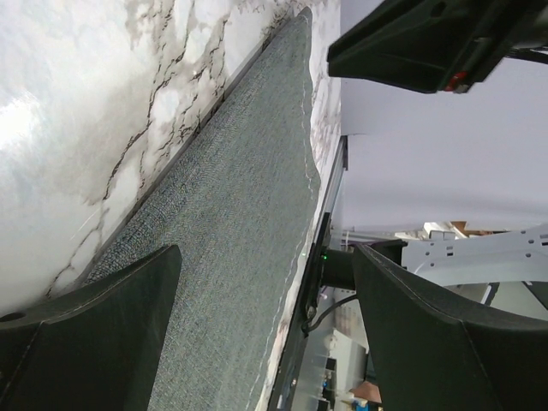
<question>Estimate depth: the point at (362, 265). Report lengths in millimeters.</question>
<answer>134 millimeters</answer>
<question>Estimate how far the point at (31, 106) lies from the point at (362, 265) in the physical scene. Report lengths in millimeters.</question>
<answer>120 millimeters</answer>
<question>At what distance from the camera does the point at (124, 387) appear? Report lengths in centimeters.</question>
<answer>10.1 centimeters</answer>
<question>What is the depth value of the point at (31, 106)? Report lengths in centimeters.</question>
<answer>8.7 centimeters</answer>
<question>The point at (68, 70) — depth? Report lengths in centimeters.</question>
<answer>9.6 centimeters</answer>
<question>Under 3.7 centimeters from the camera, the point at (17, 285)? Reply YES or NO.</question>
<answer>NO</answer>
